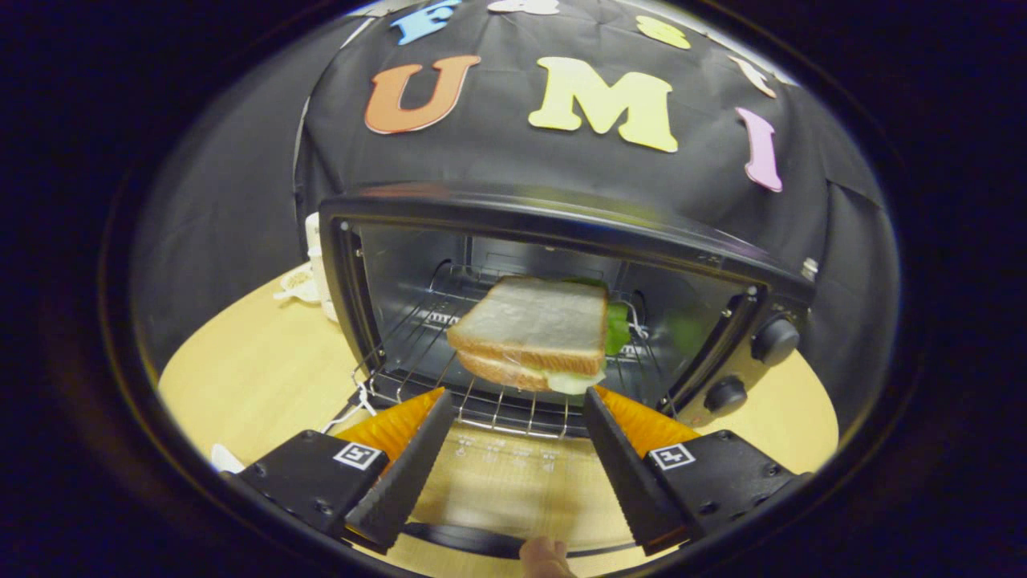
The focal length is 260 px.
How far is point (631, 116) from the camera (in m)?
0.398
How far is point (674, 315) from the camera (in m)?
0.186
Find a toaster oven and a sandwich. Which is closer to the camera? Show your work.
Toaster oven: pixel (422, 239), depth ≈ 21.4 cm
Sandwich: pixel (529, 335), depth ≈ 14.8 cm
Depths: 14.8 < 21.4
Answer: sandwich
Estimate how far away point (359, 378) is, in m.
0.199
